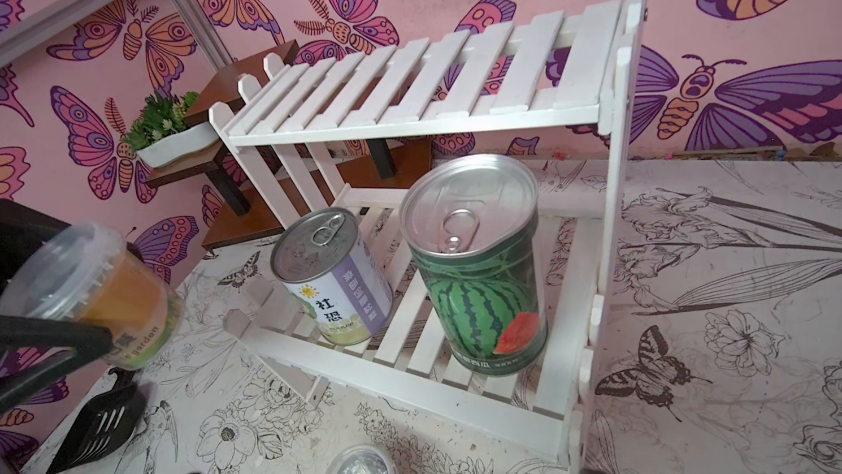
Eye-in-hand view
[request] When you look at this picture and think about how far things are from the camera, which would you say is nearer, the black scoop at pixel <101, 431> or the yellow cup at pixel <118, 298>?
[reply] I'd say the yellow cup.
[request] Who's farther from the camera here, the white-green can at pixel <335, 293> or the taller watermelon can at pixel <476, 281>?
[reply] the white-green can
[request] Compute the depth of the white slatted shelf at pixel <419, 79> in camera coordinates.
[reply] 25.0 centimetres, roughly.
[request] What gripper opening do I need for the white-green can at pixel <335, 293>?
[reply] It's about 6.4 centimetres across.
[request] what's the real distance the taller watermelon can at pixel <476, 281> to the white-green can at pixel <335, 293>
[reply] Just about 12.2 centimetres.
